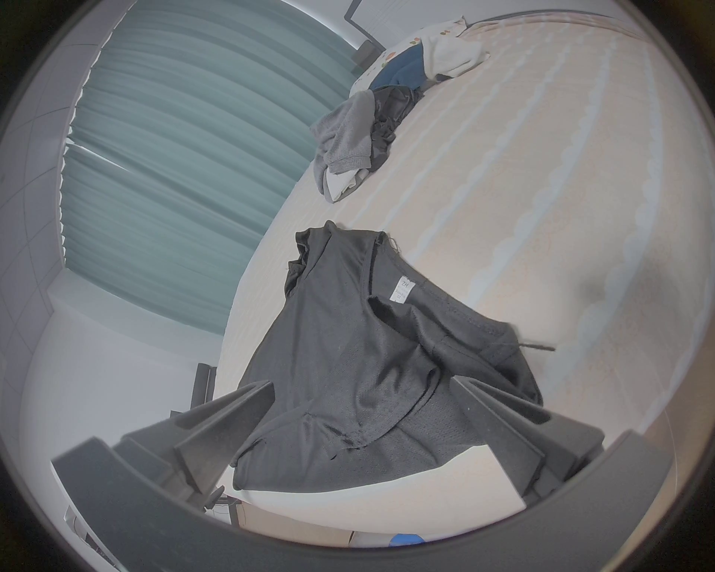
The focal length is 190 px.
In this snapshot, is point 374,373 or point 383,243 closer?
point 374,373

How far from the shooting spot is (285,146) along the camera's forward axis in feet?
3.942

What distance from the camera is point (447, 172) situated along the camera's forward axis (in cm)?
19.5

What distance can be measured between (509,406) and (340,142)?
0.415 meters

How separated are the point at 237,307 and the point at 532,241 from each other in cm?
131.5

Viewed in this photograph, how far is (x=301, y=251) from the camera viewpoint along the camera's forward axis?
1.363ft

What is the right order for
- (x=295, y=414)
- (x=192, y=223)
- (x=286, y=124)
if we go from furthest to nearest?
(x=192, y=223) > (x=286, y=124) > (x=295, y=414)

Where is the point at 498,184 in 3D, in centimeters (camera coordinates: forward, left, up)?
(14.0, -13.0, 9.3)

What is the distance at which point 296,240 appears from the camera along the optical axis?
0.432m

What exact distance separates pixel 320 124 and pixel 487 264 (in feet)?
1.434

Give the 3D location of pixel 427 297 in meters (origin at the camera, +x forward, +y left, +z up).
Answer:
(0.161, -0.061, -0.010)

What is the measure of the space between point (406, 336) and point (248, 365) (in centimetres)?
50.6

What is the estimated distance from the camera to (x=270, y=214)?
1522 mm

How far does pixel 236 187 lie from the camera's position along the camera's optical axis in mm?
1293

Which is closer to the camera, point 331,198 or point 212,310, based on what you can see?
point 331,198

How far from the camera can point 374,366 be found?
0.146 m

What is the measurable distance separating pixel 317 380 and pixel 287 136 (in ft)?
5.255

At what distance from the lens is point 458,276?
148 millimetres

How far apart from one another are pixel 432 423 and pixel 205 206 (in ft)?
6.340

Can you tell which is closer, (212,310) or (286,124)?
(286,124)

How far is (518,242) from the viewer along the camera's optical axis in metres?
0.116

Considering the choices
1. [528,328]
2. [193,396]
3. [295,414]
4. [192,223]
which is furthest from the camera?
[193,396]

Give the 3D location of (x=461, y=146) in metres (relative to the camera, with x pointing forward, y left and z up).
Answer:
(0.189, -0.130, 0.173)
